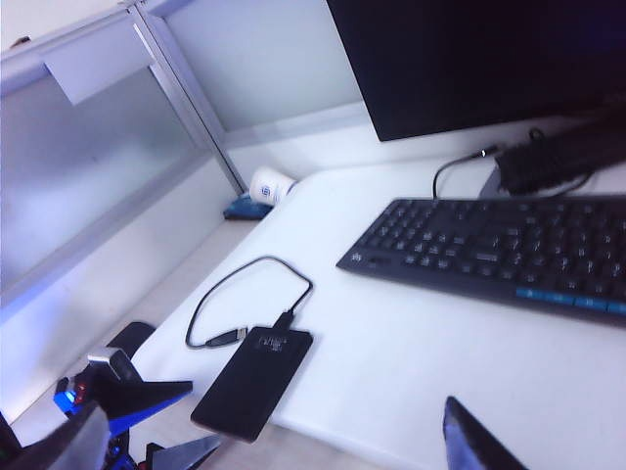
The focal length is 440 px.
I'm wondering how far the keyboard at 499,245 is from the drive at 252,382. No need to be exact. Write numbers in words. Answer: Twenty-seven centimetres.
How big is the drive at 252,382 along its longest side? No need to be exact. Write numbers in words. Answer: Twelve centimetres.
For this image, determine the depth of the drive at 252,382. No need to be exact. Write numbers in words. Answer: Forty-three centimetres.
